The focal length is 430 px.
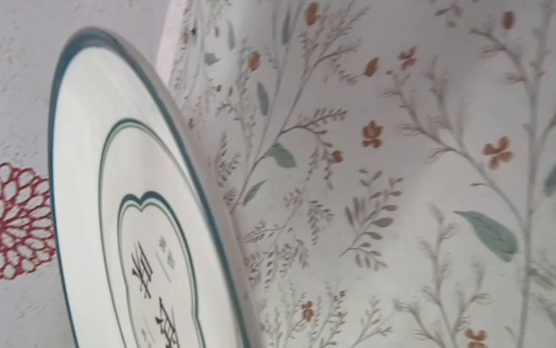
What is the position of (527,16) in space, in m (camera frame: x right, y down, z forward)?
(0.113, -0.065, 0.205)

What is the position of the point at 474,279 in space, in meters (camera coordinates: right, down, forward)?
(0.099, 0.050, 0.213)

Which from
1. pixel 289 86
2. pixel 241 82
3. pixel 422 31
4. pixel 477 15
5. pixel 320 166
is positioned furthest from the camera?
pixel 241 82

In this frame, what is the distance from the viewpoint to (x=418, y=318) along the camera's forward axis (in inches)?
9.30

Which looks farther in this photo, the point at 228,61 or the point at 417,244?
the point at 228,61

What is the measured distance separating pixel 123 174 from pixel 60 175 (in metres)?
0.058

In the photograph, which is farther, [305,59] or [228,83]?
[228,83]

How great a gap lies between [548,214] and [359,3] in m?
0.168

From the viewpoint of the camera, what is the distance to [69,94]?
176mm

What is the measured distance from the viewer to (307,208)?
0.317 meters

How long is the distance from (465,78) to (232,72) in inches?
9.26

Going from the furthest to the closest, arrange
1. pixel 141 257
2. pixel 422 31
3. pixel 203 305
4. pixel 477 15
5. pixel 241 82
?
pixel 241 82
pixel 422 31
pixel 477 15
pixel 141 257
pixel 203 305

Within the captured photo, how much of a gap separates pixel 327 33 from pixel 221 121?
15.1cm

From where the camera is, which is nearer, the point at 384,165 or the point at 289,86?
the point at 384,165

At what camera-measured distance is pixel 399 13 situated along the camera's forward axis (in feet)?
0.859

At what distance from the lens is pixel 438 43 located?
24.0 cm

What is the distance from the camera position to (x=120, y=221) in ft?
0.554

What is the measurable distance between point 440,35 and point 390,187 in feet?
0.264

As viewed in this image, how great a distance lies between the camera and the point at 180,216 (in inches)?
5.21

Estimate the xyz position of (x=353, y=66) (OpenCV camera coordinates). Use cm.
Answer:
(4.9, -6.4, 29.0)

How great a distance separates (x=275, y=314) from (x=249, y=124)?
0.504 feet

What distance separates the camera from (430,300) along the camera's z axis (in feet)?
0.760

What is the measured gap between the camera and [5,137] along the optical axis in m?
0.516
